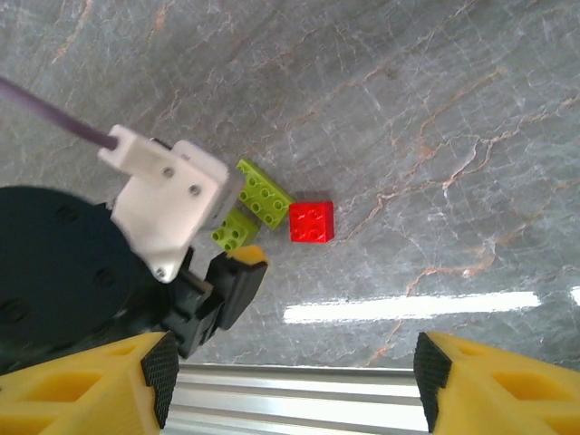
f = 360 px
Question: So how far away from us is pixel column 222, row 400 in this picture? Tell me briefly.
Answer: Looks like 38.7cm.

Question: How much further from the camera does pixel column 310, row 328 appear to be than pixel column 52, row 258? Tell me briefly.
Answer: About 21.2cm.

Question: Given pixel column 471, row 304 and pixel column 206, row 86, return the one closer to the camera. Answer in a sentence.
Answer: Pixel column 471, row 304 is closer.

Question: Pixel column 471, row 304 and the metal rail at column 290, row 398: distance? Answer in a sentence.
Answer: They're about 19.6cm apart.

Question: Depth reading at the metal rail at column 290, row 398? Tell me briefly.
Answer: Maybe 34.5cm.

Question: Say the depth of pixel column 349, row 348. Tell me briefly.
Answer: Maybe 30.7cm.

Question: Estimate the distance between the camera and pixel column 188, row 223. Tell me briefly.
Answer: 18.5cm, roughly.

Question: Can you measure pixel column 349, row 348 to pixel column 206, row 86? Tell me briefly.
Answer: Just about 27.3cm.

